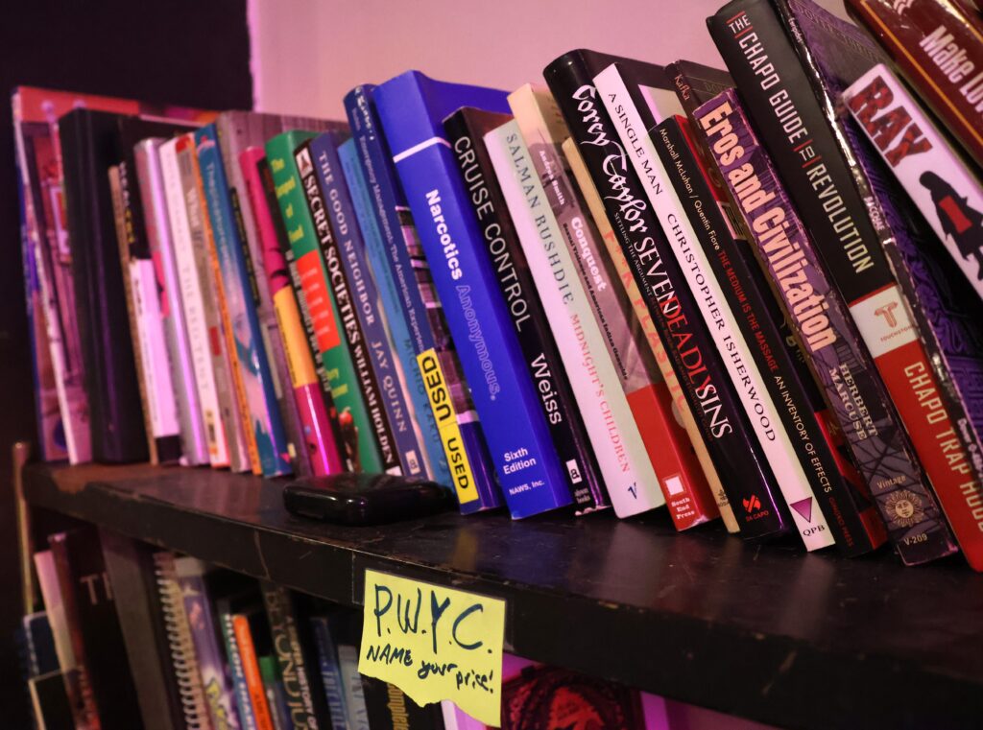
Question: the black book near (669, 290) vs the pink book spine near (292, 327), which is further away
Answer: the pink book spine

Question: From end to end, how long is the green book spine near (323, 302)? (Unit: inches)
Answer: 7.5 in

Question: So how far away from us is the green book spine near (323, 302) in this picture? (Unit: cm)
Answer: 66.7 cm

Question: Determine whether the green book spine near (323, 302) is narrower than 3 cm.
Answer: yes

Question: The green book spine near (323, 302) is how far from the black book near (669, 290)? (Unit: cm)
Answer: 22.2 cm

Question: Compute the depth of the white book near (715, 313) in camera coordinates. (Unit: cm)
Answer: 51.1 cm

